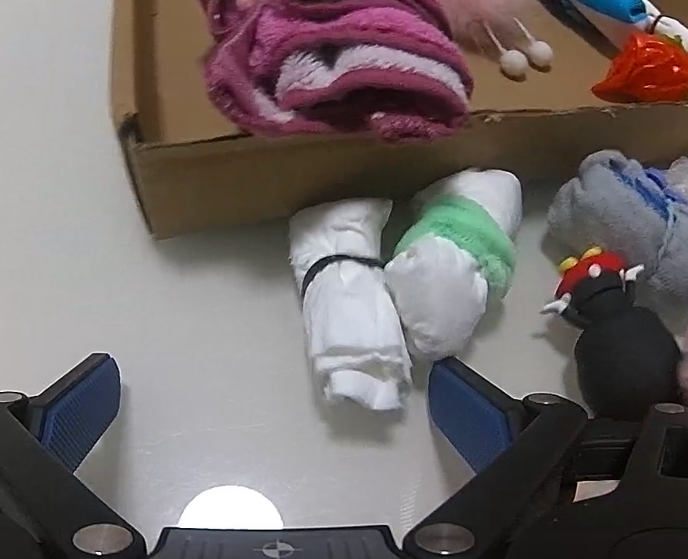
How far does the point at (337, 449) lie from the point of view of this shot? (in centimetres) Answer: 15.3
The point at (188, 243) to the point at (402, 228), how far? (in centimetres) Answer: 7.0
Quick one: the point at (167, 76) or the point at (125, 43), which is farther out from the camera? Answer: point at (167, 76)
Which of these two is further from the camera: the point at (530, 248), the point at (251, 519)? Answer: point at (530, 248)
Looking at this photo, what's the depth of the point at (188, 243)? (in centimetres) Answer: 18.6
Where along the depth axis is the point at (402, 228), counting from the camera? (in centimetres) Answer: 18.1
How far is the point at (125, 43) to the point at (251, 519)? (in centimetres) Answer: 14.5
